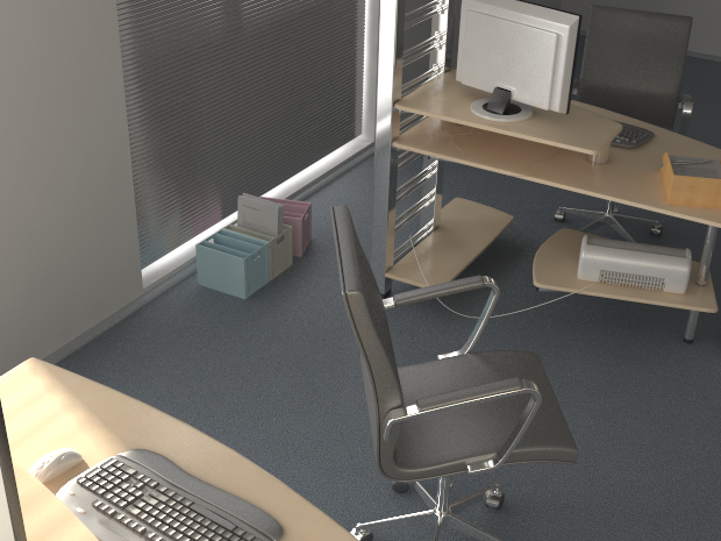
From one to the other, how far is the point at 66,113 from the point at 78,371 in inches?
37.5

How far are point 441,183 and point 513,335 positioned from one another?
0.85m

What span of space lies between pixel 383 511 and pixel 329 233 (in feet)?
6.48

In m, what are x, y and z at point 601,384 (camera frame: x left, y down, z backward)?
(-0.94, 0.44, -3.95)

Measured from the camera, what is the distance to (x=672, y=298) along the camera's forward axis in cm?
399

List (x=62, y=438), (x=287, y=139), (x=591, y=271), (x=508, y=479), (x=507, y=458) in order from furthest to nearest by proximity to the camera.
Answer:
(x=287, y=139), (x=591, y=271), (x=508, y=479), (x=507, y=458), (x=62, y=438)

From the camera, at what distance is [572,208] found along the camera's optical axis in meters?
5.13

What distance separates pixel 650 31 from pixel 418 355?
6.57 ft

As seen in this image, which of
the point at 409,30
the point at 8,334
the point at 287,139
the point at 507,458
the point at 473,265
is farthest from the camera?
the point at 409,30

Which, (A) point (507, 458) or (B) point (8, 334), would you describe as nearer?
(A) point (507, 458)

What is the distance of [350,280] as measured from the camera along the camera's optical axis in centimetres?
249

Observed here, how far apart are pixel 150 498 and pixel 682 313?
290 cm

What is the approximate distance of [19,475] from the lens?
2090 millimetres

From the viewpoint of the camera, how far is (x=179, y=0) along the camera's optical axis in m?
4.25

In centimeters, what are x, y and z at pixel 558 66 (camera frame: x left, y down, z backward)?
(-73, -75, -379)

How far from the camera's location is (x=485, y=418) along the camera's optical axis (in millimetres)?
2855

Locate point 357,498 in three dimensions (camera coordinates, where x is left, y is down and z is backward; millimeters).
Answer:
(9, 743, -3355)

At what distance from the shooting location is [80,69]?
3758 millimetres

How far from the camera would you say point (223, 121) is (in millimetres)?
4720

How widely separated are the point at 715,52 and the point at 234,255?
4.94 metres

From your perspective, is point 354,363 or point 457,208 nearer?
point 354,363

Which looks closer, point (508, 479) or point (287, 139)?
point (508, 479)

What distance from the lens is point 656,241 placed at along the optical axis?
505 cm
